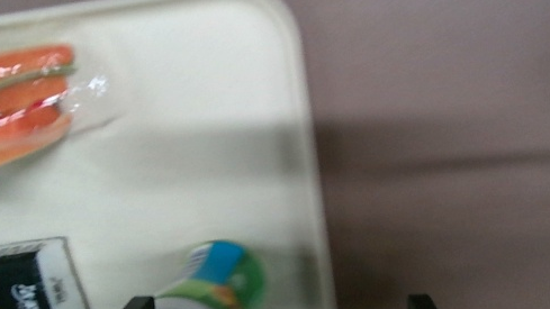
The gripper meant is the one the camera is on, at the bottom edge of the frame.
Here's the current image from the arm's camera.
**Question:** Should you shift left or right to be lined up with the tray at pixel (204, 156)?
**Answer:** left

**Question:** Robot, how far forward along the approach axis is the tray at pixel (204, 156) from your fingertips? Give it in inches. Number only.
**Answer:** 3.5

